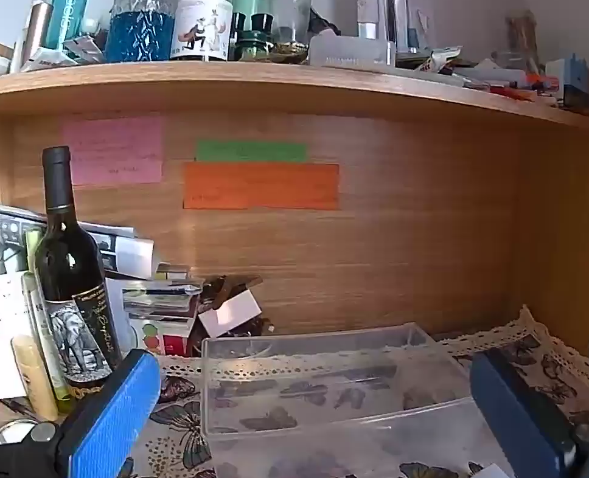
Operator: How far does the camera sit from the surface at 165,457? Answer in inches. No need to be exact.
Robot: 12 inches.
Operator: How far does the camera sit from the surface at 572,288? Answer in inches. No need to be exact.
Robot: 16 inches.
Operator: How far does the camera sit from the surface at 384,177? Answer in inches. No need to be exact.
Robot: 20 inches.
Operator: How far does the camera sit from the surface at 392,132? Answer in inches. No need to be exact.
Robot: 19 inches.
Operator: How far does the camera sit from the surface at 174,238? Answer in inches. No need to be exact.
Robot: 19 inches.
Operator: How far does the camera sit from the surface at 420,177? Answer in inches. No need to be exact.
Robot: 20 inches.
